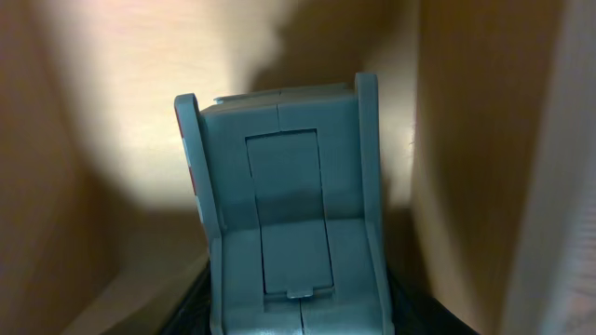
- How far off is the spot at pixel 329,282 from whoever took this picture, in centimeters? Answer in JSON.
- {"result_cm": 7.3}
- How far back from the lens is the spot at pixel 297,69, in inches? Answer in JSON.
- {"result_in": 5.6}
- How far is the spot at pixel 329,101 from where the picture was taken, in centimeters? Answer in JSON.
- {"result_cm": 7.2}
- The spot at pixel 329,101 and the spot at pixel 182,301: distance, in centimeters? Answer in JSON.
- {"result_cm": 5.5}
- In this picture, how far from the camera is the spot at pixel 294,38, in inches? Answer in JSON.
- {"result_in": 5.5}
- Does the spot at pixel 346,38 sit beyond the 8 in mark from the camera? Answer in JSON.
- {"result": false}
